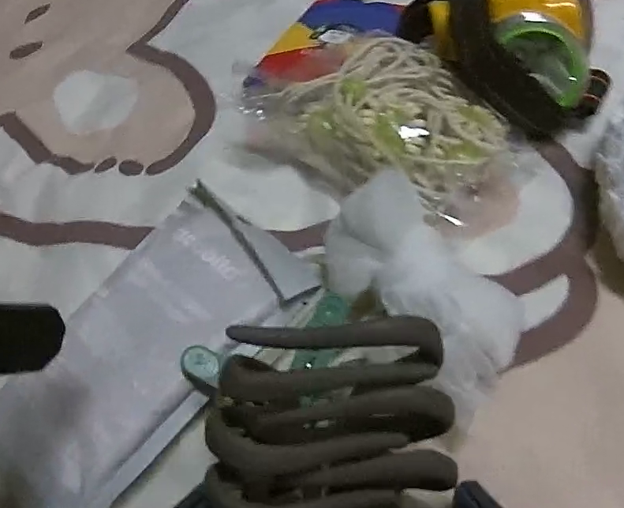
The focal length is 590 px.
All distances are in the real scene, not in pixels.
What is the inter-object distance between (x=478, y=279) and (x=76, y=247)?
0.554ft

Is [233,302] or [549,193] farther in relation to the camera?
[549,193]

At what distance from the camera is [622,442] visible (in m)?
0.17

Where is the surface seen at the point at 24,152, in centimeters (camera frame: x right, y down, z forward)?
(-15.5, -6.0, 28.9)

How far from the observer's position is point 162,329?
0.19 meters

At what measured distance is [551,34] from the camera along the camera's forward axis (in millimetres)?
215

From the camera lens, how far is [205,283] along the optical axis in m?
0.20

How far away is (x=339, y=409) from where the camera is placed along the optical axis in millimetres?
122

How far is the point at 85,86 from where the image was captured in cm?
31.8

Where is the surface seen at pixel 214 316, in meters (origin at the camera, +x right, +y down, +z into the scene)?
(-0.033, 0.020, 0.195)

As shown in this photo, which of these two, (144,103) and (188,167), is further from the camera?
(144,103)

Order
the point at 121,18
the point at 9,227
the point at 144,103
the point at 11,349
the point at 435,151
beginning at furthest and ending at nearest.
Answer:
1. the point at 121,18
2. the point at 144,103
3. the point at 9,227
4. the point at 435,151
5. the point at 11,349

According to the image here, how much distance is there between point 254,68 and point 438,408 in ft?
0.74

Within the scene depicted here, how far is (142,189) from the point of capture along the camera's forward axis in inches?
10.23

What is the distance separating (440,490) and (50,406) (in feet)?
0.45

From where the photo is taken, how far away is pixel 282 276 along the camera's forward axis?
202 mm

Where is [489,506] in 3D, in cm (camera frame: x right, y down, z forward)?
(3.6, 5.1, 10.8)

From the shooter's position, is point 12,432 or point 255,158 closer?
point 12,432

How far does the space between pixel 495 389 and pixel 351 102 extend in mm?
122

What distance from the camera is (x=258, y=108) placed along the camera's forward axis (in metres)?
0.28

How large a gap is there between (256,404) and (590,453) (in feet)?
0.37

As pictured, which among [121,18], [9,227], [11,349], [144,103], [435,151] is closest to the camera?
[11,349]

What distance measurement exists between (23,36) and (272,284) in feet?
0.97
